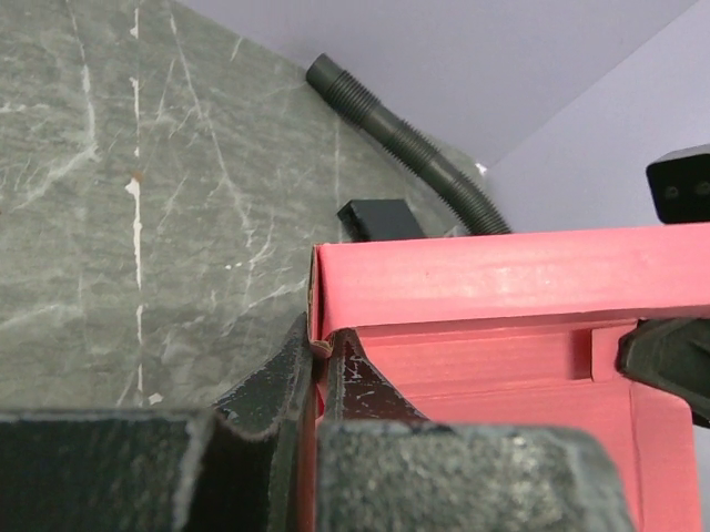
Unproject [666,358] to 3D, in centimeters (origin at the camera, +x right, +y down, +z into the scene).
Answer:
(12.1, 3.6, 18.5)

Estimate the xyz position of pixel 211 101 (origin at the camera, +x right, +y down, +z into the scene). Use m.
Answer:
(-0.142, -0.163, 0.472)

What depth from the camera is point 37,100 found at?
342 mm

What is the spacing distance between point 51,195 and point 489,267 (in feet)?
1.016

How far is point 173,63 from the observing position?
0.466m

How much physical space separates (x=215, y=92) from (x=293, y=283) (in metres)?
0.224

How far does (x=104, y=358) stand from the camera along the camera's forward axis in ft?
0.915

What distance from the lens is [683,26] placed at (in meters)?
0.703

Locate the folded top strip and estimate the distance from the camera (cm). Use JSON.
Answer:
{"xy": [557, 277], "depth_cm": 10.8}

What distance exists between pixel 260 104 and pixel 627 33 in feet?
1.879

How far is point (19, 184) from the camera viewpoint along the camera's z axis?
30.1 centimetres

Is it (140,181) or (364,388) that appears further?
(140,181)

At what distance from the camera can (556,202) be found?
0.808 meters

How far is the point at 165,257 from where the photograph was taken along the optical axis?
1.123ft

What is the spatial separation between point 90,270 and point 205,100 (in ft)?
0.776

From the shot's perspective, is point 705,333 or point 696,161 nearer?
point 705,333

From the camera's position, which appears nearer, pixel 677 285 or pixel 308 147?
pixel 677 285

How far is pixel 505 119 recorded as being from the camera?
817 millimetres
